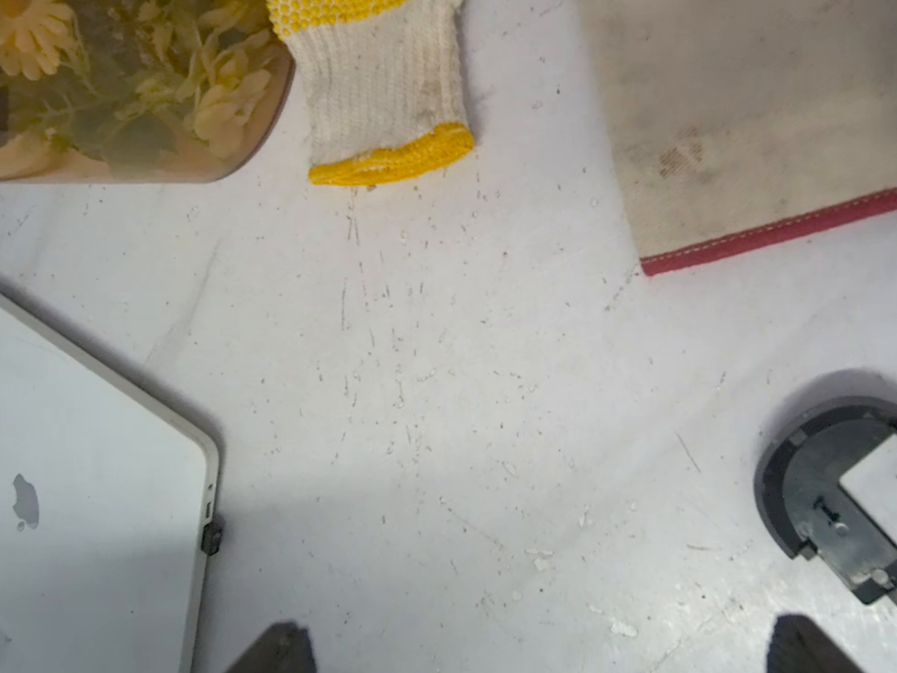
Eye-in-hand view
**Question:** Suppose a coordinate system puts the wireless mouse receiver at a lower x than the laptop. Toward which image side, right or left, does x increase?
**Answer:** left

**Question:** To crop the laptop out of this picture while leaving the wireless mouse receiver in, which edge, left or right, should the crop come from?
**Answer:** left

**Question:** To drag the battery cover near [835, 497] toward the centre of the photo, which way should it be pulled, left or right?
**Answer:** left

